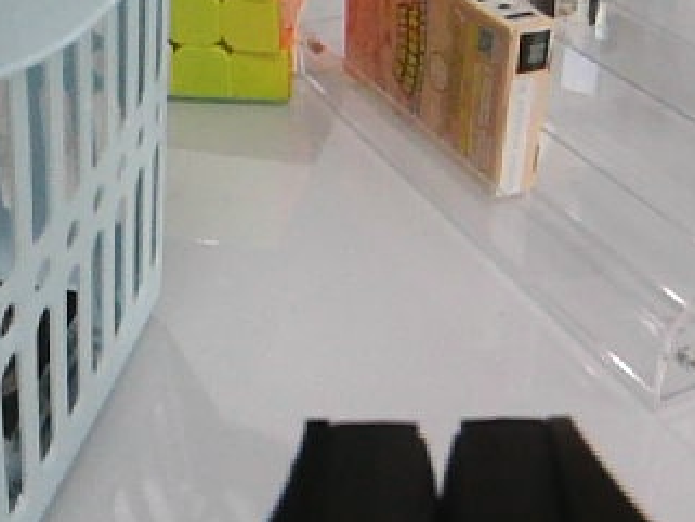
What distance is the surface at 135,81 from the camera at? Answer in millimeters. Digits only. 326
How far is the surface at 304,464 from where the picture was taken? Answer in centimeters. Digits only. 10.4
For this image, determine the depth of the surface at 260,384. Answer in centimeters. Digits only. 38.9
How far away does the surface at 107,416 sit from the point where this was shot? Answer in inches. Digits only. 14.7
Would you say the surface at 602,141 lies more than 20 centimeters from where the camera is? yes
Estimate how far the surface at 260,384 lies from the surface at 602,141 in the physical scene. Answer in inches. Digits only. 9.9
